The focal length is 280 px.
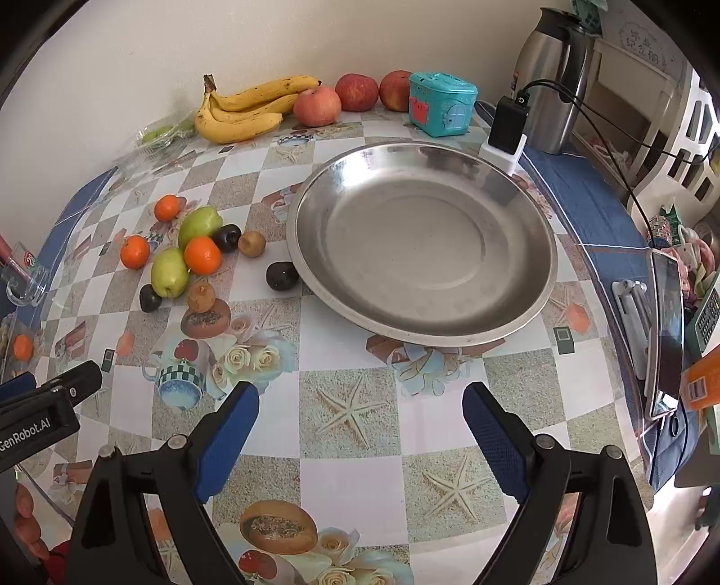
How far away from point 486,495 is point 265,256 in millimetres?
263

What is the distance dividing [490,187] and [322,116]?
25.8 centimetres

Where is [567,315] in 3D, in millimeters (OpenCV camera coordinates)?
(189, 5, 197)

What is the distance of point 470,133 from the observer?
0.341 metres

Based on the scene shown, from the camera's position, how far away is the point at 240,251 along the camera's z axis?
245 millimetres

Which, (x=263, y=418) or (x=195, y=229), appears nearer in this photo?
(x=263, y=418)

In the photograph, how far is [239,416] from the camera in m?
0.090

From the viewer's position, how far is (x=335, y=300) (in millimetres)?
177

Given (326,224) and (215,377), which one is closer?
(215,377)

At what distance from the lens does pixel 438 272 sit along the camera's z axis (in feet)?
0.734

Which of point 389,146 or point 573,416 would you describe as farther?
point 389,146

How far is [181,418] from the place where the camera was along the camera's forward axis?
0.568ft

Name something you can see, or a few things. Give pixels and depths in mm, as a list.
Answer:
- steel plate (535, 310): 166 mm
- patterned tablecloth (355, 468): 157 mm

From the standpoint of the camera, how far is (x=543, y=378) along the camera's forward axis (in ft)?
0.575

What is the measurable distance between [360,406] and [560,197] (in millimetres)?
355

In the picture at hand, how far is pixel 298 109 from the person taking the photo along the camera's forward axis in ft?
1.059

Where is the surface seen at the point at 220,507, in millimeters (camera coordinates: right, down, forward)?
(-99, 141, 141)

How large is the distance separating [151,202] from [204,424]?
400mm
